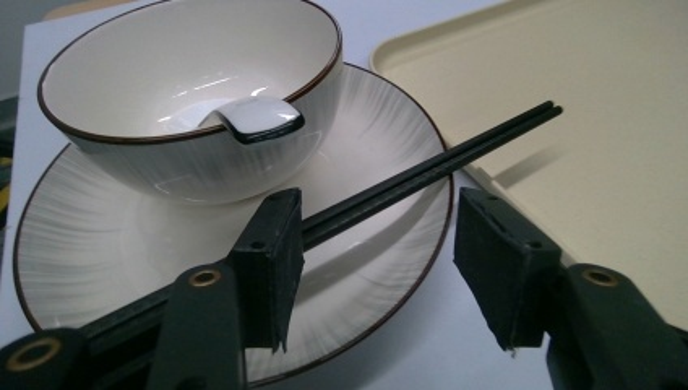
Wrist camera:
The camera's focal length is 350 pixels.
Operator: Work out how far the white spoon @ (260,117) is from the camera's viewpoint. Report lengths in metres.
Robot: 0.087 metres
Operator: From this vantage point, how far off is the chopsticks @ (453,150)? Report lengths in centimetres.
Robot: 14.9 centimetres
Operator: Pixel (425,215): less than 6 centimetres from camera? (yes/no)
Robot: no
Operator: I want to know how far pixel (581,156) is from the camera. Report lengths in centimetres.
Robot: 19.0 centimetres
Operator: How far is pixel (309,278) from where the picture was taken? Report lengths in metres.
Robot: 0.150 metres
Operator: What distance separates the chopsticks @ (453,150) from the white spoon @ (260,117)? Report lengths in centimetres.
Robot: 9.1 centimetres
